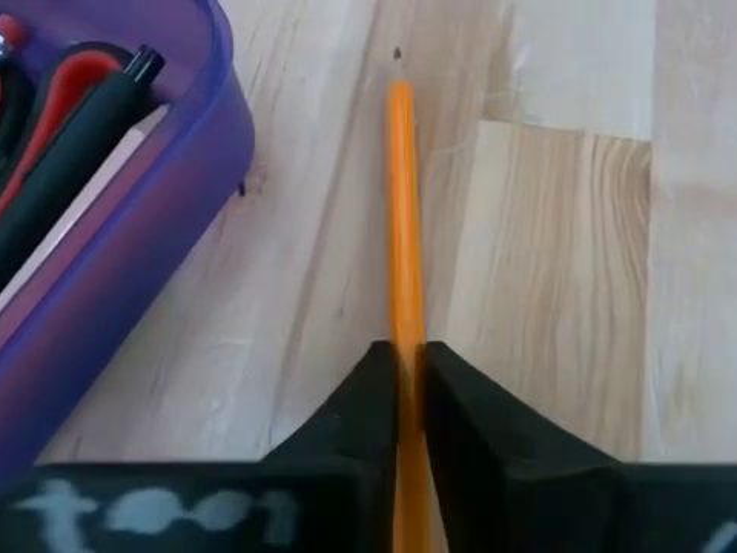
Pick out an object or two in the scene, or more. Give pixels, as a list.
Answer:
- thin orange wooden pencil (401,215)

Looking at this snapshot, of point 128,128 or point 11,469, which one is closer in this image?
point 11,469

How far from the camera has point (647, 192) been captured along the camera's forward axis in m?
0.095

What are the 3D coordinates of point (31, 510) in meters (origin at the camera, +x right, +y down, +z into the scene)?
(-0.024, 0.017, 0.035)

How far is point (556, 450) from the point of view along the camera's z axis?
2.44 inches

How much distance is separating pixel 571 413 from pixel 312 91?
0.083 m

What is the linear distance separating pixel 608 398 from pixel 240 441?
0.066m

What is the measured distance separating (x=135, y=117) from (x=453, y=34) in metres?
0.072

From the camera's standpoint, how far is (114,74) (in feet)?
0.356

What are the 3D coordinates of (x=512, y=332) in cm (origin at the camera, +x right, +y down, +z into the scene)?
(2.6, 1.0, 9.0)

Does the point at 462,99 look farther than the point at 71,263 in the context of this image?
Yes

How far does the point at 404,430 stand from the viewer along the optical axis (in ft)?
0.289

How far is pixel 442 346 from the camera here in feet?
0.304

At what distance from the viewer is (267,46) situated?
0.112 meters

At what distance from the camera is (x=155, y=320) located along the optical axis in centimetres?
9.8

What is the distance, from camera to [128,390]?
0.095 meters

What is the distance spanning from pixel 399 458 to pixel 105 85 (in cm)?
9.9
